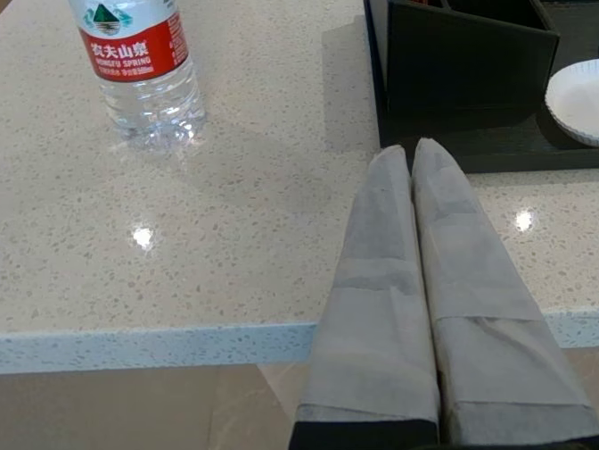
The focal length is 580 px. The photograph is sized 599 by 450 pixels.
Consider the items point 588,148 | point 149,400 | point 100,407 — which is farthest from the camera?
point 149,400

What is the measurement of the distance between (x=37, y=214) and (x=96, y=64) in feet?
0.341

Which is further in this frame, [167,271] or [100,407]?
[100,407]

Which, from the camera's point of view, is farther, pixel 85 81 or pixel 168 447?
pixel 168 447

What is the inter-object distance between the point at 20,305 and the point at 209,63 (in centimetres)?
25.5

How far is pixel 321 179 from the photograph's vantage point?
387 millimetres

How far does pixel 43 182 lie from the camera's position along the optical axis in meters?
0.410

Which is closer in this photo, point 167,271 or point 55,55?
point 167,271

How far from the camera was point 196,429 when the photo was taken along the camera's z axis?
1074 millimetres

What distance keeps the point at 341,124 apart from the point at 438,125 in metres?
0.071

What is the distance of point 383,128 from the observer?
0.413 meters

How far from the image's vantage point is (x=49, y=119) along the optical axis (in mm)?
461

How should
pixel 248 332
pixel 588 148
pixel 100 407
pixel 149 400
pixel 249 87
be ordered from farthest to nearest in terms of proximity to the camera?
1. pixel 149 400
2. pixel 100 407
3. pixel 249 87
4. pixel 588 148
5. pixel 248 332

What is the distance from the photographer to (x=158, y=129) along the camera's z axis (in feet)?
1.328

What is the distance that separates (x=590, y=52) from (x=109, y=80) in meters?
0.379

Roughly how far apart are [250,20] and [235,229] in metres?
0.273

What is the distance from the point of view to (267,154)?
0.409 m

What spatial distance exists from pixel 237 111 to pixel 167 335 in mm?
195

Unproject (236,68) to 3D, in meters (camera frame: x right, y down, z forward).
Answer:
(-0.052, -0.133, 0.493)

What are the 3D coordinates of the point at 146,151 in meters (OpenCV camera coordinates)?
(-0.108, -0.053, 0.422)

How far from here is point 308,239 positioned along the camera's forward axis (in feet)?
1.153

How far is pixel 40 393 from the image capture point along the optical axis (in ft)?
1.844

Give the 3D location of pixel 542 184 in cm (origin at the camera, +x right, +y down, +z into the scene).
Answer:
(15.9, -2.6, 36.4)
